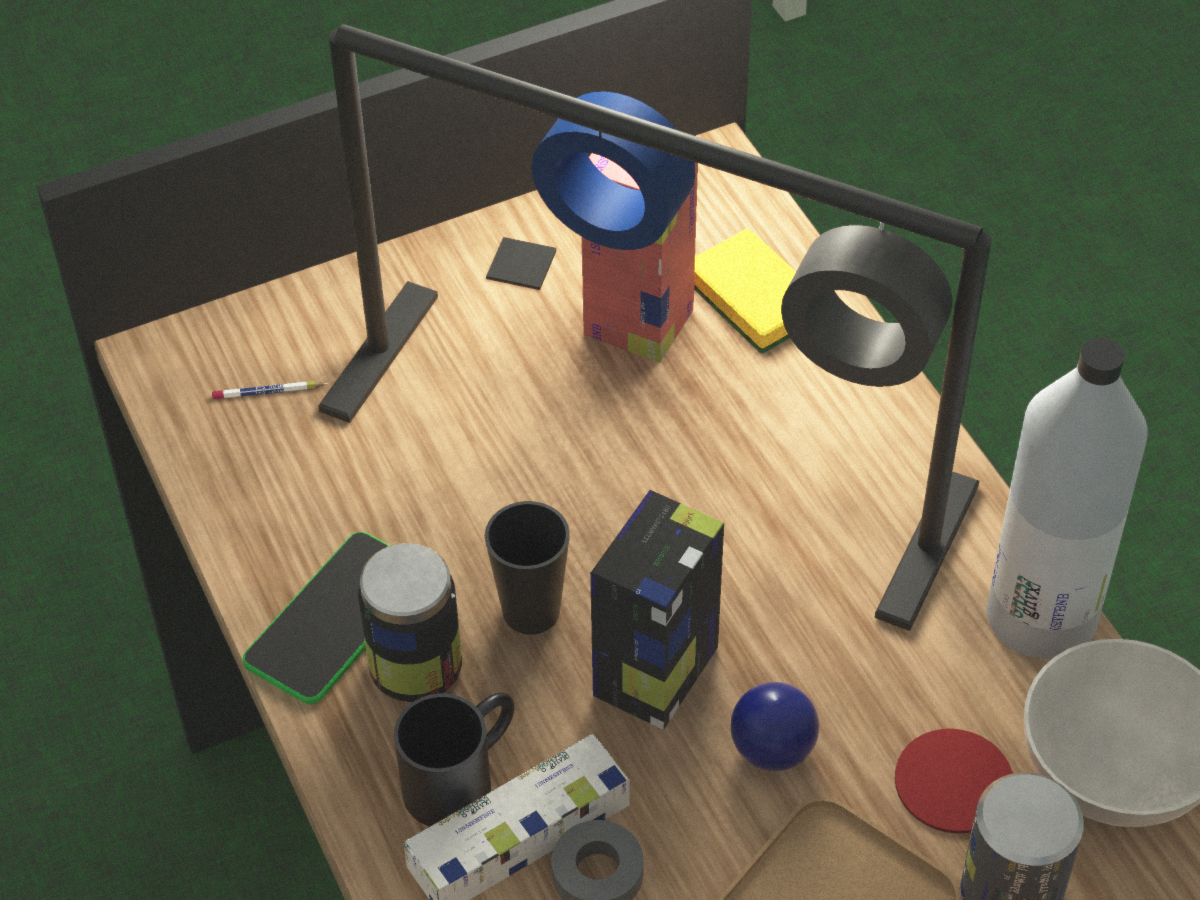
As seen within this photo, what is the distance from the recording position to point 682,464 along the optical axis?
198.8cm

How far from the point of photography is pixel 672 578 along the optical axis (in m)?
1.712

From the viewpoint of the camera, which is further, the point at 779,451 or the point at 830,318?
the point at 779,451

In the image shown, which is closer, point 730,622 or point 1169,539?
point 730,622

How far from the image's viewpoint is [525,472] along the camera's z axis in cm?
198.4

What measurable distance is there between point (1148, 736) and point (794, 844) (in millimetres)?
288

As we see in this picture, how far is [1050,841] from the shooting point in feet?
5.361

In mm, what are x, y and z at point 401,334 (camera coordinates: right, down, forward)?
(-173, -100, 2067)

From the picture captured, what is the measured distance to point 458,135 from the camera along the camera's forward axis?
2.098 m

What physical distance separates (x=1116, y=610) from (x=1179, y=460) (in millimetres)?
243

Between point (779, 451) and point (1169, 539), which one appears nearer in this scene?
point (779, 451)

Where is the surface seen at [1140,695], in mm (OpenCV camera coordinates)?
(412, 187, 1813)

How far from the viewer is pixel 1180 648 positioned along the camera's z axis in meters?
2.677

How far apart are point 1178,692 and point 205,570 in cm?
77.2

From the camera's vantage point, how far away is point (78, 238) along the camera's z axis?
1987 millimetres

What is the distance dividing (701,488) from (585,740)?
0.943ft

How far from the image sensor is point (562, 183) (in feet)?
5.940
